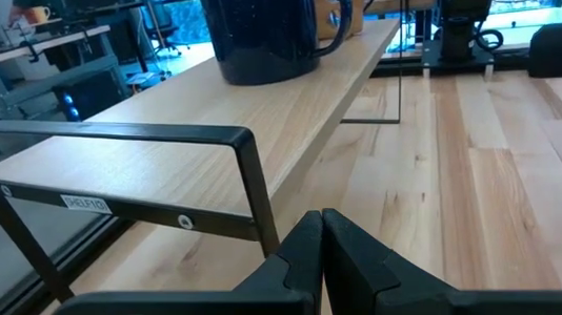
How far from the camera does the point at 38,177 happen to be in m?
0.19

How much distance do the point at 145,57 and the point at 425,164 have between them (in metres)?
4.03

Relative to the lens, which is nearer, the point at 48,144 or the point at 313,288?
the point at 313,288

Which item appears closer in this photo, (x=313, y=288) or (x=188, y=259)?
(x=313, y=288)

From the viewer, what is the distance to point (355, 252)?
73mm

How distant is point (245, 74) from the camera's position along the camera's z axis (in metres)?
0.27

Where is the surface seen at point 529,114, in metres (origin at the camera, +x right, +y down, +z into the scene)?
(0.341, -0.058, 0.457)

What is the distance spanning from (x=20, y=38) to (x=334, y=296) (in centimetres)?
335.9

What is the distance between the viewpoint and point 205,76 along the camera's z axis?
322 mm

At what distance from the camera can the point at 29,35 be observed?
2.69 metres

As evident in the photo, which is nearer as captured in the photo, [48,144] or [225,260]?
[48,144]

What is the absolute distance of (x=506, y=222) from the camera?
0.29 meters

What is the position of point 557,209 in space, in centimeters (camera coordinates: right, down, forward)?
(24.7, 4.7, 29.6)

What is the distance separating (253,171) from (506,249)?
0.25 meters

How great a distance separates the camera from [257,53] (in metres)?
0.26

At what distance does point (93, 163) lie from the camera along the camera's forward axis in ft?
0.62

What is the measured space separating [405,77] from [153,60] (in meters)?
3.78

